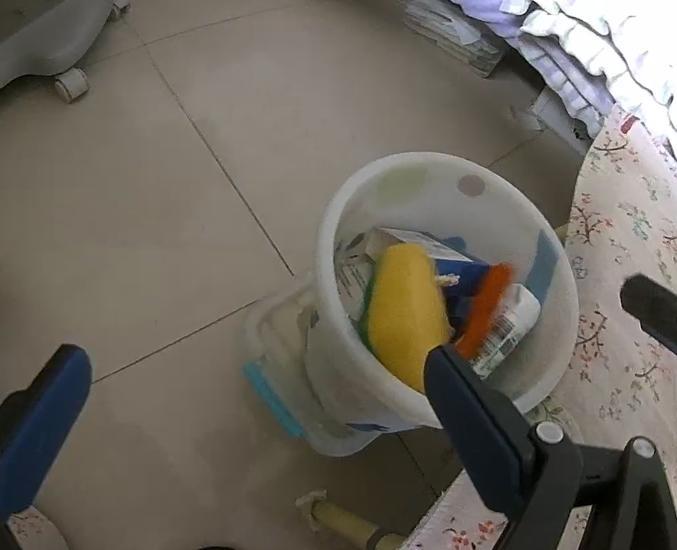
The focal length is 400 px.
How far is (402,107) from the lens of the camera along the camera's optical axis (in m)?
0.733

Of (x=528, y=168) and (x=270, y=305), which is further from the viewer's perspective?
(x=528, y=168)

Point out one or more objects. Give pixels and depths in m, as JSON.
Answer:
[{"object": "yellow sponge", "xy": [400, 317], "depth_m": 0.193}, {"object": "white trash bin", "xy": [410, 193], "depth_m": 0.298}, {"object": "orange peel", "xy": [485, 307], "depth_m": 0.256}]

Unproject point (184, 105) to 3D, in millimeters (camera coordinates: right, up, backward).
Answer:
(-259, 293, -610)

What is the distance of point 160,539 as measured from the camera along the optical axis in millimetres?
367

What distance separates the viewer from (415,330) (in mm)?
191

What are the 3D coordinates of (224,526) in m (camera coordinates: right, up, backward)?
(-0.117, -0.301, -0.394)

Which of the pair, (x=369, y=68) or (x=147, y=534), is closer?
(x=147, y=534)

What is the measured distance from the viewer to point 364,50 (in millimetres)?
784

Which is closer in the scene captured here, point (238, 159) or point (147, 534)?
point (147, 534)

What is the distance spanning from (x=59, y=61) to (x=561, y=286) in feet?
2.547

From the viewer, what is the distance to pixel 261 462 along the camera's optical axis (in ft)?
1.432

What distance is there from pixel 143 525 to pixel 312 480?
0.211m

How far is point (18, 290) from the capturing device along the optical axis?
42.3cm

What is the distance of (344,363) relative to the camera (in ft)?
0.662

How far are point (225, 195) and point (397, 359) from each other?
0.444m

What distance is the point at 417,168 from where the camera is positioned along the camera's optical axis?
0.908ft

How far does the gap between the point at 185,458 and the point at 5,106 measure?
710 mm
